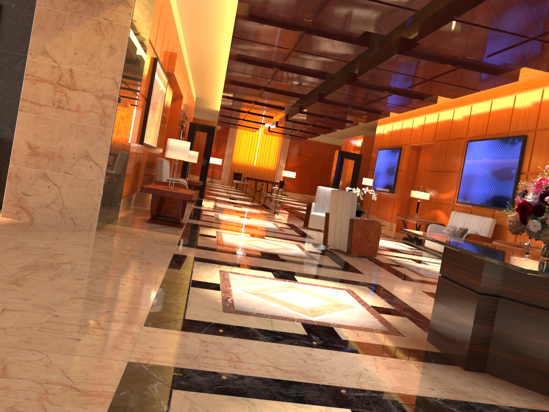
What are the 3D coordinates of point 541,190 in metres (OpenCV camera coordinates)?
(1.81, 0.03, 3.21)

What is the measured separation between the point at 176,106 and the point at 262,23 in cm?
640

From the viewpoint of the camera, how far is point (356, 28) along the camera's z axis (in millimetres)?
6787

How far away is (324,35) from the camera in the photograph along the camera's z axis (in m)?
7.49

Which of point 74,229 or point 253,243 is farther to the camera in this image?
point 253,243

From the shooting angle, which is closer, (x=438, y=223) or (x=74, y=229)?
(x=74, y=229)

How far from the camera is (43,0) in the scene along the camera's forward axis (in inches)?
208

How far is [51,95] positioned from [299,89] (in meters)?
7.51

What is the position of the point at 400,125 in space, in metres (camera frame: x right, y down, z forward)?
(4.02, -1.97, 15.14)

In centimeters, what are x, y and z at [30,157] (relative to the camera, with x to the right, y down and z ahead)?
(-274, -33, 534)

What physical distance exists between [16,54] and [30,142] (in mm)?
1675

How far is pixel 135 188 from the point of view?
8.28 m

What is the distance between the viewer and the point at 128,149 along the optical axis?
6.63 m

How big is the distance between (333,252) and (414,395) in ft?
15.8

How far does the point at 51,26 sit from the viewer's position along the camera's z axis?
5.31 metres

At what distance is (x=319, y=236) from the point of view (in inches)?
362

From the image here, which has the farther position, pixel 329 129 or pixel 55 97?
pixel 329 129

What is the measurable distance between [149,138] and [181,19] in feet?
12.5

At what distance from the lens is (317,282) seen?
4.85 meters

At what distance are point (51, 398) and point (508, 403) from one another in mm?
2263

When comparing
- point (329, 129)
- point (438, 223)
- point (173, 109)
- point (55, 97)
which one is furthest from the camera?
point (329, 129)

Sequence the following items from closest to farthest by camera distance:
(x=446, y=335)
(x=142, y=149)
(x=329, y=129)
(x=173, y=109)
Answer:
(x=446, y=335) < (x=142, y=149) < (x=173, y=109) < (x=329, y=129)

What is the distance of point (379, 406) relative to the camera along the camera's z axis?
2.24m
